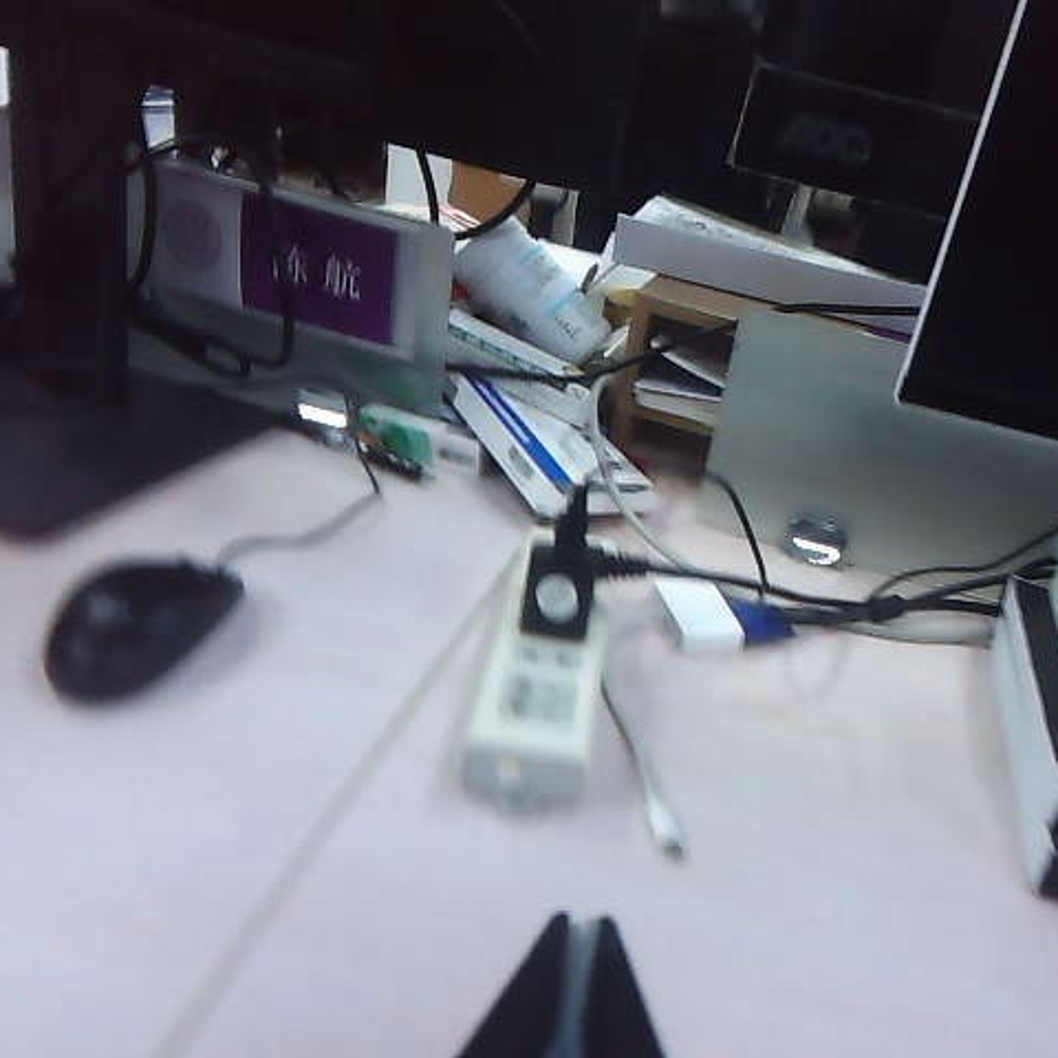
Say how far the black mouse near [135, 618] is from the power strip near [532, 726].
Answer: I get 7.5in.
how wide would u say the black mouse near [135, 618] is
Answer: It measures about 2.2in.
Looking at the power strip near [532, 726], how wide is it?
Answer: About 2.1in.
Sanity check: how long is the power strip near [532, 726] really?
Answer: I make the power strip near [532, 726] about 4.4in.
